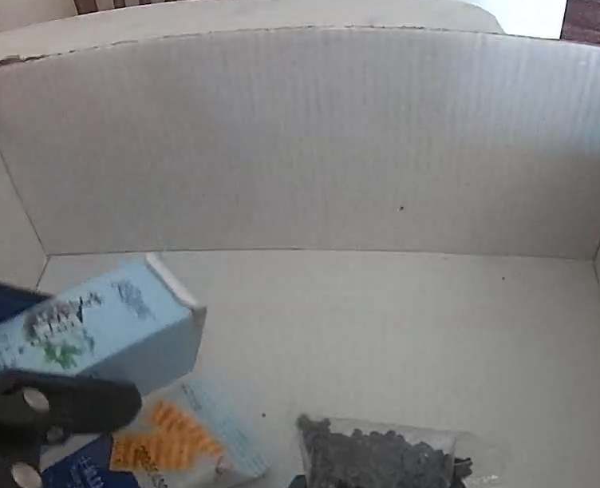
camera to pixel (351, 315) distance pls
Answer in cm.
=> around 24.8 cm
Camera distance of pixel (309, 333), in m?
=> around 0.244 m
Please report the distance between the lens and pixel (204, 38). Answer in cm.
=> around 20.9 cm
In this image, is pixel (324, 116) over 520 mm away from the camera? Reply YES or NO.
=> NO
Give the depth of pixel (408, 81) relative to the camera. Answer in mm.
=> around 212 mm
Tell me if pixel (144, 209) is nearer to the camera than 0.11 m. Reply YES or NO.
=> NO
